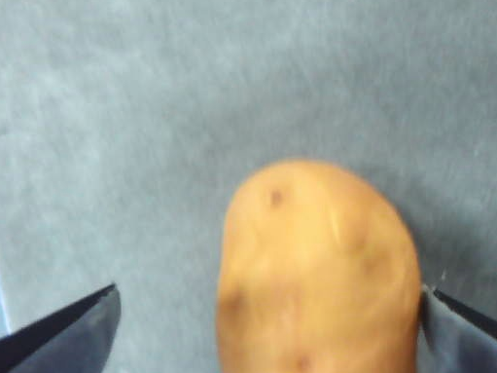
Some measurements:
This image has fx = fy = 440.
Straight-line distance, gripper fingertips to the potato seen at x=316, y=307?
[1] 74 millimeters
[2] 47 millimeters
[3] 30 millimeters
[3] 30 millimeters
